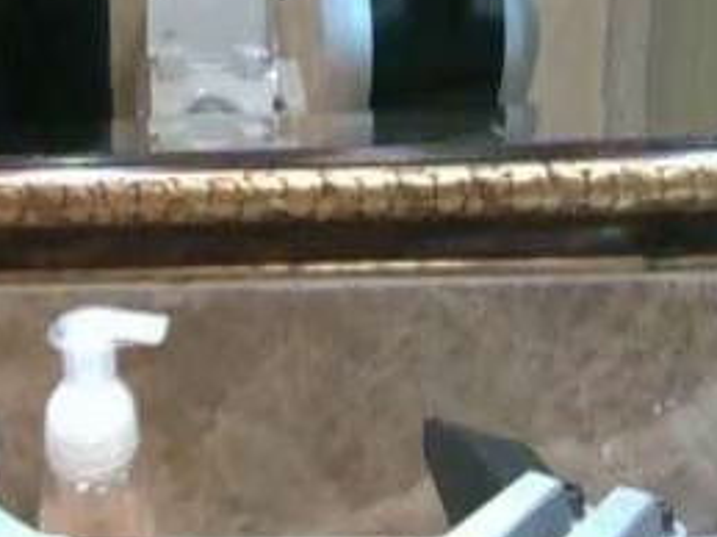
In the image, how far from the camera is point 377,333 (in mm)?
426

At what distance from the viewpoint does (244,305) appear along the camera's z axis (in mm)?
413

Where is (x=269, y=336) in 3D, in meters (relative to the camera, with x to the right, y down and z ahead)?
(-0.042, 0.023, 0.418)

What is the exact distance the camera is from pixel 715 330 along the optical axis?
1.474 ft

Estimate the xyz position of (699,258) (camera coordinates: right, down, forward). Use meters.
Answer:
(0.146, -0.005, 0.439)

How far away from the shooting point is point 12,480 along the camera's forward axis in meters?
0.417

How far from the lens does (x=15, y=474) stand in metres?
0.416

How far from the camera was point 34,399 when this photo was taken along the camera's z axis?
406mm

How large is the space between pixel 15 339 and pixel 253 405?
113 mm

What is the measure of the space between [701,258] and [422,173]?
13.0cm

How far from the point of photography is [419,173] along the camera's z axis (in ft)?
1.316

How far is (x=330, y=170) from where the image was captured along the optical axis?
39.8 cm

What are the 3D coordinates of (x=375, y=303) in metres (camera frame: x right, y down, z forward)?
(0.005, 0.011, 0.422)

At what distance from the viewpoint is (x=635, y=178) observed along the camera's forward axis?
417 mm

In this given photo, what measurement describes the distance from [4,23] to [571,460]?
1.039 meters
